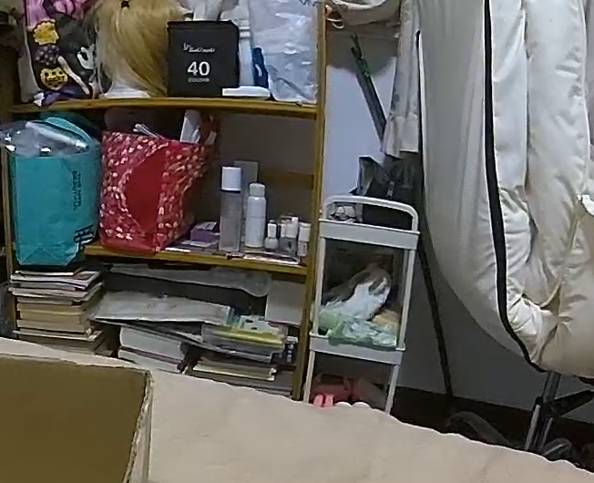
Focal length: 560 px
For the spot at pixel <517, 292> versus the spot at pixel <357, 319>, closer to the camera is the spot at pixel <517, 292>.
The spot at pixel <179, 44> lies at a distance from the spot at pixel <517, 292> of about 0.787m.
By my estimate, the spot at pixel <194, 423> is 0.471m from the camera.
A straight line from the spot at pixel <1, 206> to the spot at pixel <109, 324> would be 0.418m long.
The spot at pixel <357, 319> and the spot at pixel <194, 423> sit about 0.693m from each other.
Subtracting the depth of the spot at pixel <141, 387> from that of the spot at pixel <179, 44> gives 0.800m.
The camera sees the spot at pixel <1, 206> at a depth of 1.239m.
